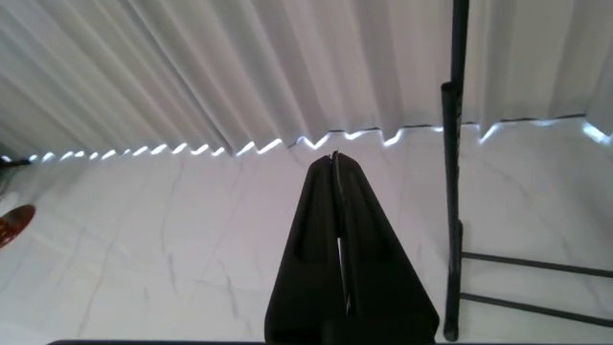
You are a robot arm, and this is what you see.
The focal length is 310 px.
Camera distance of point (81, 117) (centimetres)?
approximately 211.9cm

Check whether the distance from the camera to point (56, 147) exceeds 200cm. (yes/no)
yes

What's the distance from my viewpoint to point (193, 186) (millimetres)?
approximately 1832mm

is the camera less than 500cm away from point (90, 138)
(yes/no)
yes

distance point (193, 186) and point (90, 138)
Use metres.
approximately 1.136m

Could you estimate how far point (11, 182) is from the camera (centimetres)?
approximately 270.2cm

